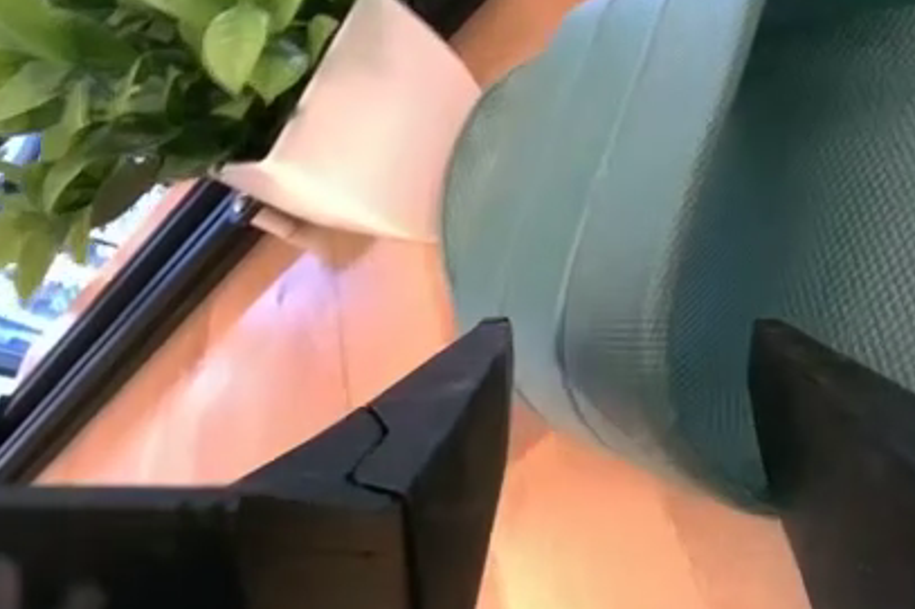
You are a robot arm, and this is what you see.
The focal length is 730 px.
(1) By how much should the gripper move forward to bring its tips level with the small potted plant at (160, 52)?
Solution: 0.087 m
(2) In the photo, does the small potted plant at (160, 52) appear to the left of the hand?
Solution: yes
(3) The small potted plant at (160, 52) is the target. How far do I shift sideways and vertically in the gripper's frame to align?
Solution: 0.112 m to the left and 0.034 m up
